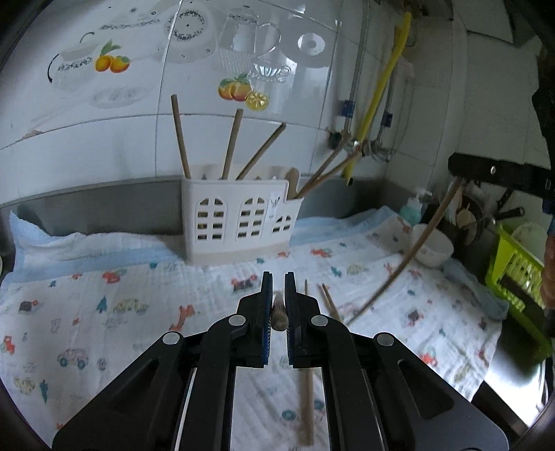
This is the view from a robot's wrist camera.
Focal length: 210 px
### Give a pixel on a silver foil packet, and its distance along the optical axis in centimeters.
I don't see the silver foil packet anywhere in the frame.

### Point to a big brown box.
The camera can't see the big brown box from here.

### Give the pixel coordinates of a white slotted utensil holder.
(x=239, y=222)

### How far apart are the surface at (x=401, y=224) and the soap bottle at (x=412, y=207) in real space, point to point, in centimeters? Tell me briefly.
The distance from the surface at (x=401, y=224) to the soap bottle at (x=412, y=207) is 6.5 cm.

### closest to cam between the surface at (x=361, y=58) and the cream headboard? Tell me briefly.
I can't tell, because I don't see any cream headboard.

